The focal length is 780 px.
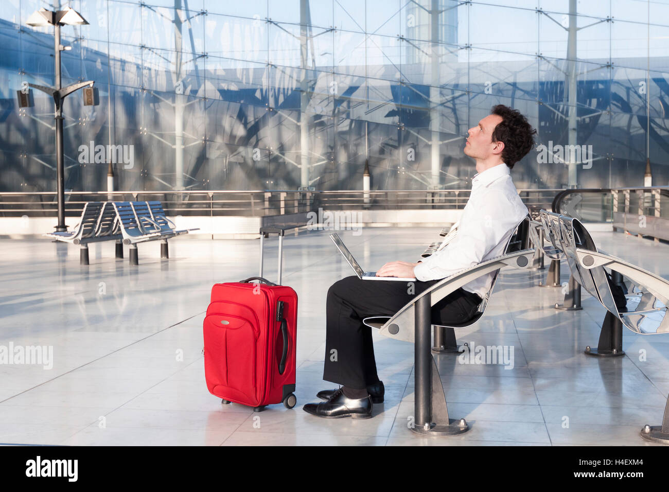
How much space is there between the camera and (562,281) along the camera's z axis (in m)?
7.92

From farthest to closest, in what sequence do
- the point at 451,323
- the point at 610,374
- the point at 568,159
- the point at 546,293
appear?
the point at 568,159 → the point at 546,293 → the point at 610,374 → the point at 451,323

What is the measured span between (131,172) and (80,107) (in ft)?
9.95

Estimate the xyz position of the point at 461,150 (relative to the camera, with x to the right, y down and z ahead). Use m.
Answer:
(4.25, -3.20, 26.17)

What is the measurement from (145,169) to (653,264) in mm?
20834

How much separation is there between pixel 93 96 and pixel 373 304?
13.1 meters

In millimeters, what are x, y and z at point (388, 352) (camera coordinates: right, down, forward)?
(321, 631, 4629)

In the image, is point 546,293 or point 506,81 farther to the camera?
point 506,81

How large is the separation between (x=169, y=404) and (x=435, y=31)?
81.8 feet

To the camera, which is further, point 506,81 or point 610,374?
point 506,81

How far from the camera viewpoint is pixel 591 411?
10.8 feet

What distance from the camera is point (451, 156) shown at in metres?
26.6

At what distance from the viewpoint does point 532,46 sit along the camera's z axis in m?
26.3

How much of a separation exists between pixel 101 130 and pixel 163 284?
2132cm

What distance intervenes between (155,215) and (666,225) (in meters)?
8.34

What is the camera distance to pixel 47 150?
27.9 m

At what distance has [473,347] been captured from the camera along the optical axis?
466 centimetres

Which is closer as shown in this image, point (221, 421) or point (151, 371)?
point (221, 421)

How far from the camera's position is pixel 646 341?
190 inches

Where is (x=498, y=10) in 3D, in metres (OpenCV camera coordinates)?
(5.50, -7.87, 26.20)

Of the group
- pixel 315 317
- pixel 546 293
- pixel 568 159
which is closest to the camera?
pixel 315 317

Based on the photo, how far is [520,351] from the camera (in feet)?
15.0

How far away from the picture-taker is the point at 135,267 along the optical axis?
958 centimetres
